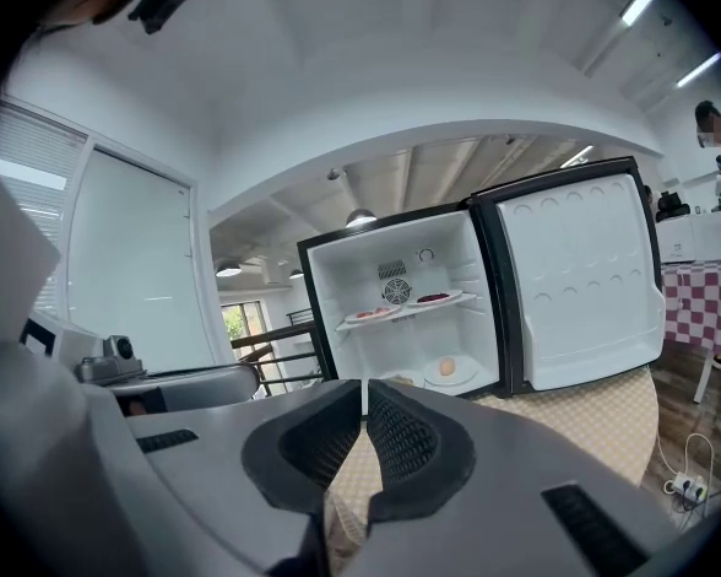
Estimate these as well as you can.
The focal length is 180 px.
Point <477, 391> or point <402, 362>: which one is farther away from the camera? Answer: My answer is point <402, 362>.
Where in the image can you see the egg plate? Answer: <448, 371>
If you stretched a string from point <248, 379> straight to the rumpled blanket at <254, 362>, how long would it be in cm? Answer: I don't see any rumpled blanket in this image.
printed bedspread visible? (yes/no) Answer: no
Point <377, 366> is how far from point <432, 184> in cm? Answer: 486.4 cm
